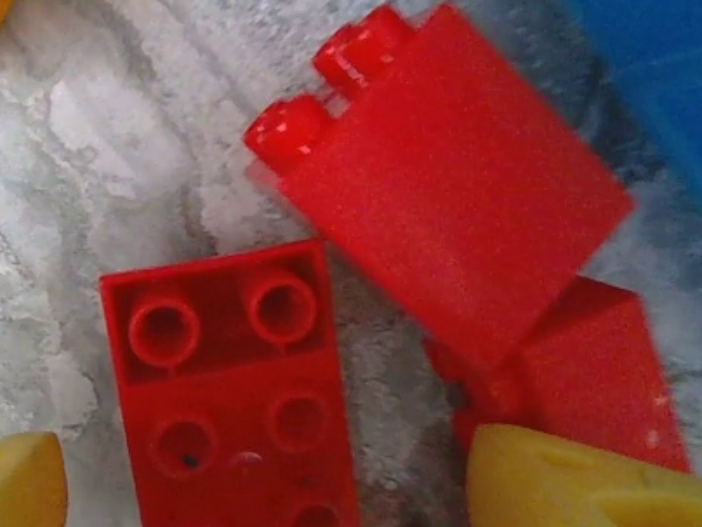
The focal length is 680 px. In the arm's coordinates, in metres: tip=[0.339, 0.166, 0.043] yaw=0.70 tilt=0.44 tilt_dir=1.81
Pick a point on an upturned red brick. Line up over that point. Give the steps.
Upturned red brick: at (242, 456)
Spot straight below the gripper: (267, 458)
Offset right in the image ~ -0.004 m
Offset up in the image ~ 0.000 m
Image right, in the arm's axes = (cos(yaw), sin(yaw)) = (cos(0.70), sin(0.70)) = (0.765, 0.644)
Image up, in the arm's axes = (-sin(yaw), cos(yaw)) = (-0.644, 0.765)
Move = offset right * image right + offset up * image up = -0.004 * (0.765, 0.644) + 0.000 * (-0.644, 0.765) = (-0.003, -0.003) m
Target = tip + move = (0.339, 0.166) + (-0.003, -0.003) = (0.336, 0.163) m
Distance to move = sqrt((-0.003)**2 + (-0.003)**2) = 0.004 m
Lined up before moving (within 0.02 m)? 0.004 < 0.02, so yes
